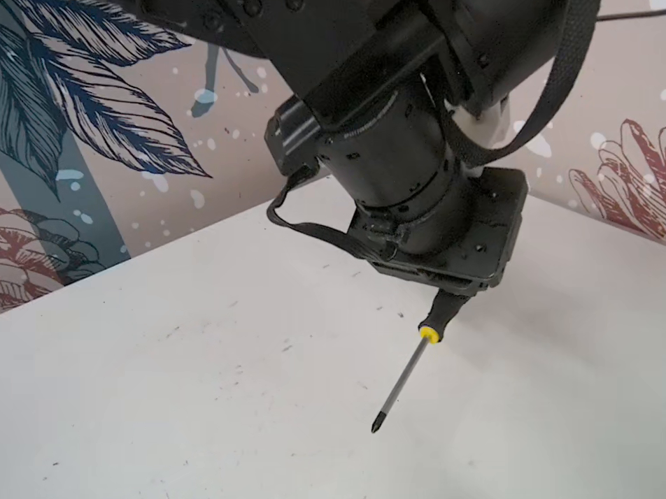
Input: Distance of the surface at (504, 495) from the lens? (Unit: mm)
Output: approx. 281 mm
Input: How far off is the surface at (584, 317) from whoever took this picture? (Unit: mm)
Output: approx. 394 mm
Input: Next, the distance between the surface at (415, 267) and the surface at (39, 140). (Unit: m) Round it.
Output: approx. 0.52 m
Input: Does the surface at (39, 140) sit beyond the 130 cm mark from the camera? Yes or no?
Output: no
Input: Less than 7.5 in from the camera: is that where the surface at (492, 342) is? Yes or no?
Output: no
